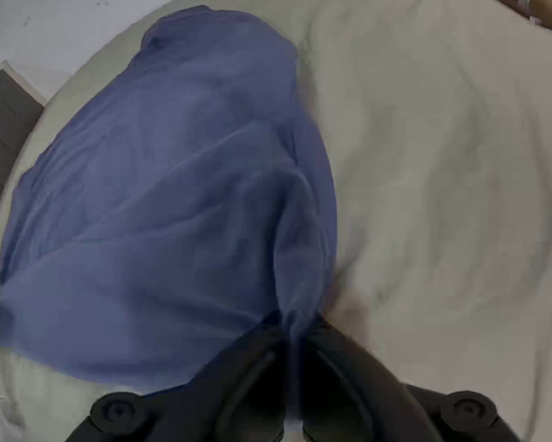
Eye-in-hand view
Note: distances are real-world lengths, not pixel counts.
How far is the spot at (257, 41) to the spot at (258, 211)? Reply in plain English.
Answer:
Estimated: 175 mm.
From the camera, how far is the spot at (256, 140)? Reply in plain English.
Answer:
The camera is 154 mm from the spot at (256, 140).
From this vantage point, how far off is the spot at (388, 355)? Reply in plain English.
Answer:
90 mm or so.
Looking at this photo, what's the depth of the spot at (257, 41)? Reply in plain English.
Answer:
That's 191 mm.
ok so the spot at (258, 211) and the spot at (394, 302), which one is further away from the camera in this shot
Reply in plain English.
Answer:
I think the spot at (258, 211).
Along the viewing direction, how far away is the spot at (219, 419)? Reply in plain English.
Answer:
Approximately 45 mm.
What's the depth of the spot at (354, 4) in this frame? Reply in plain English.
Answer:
The depth is 199 mm.
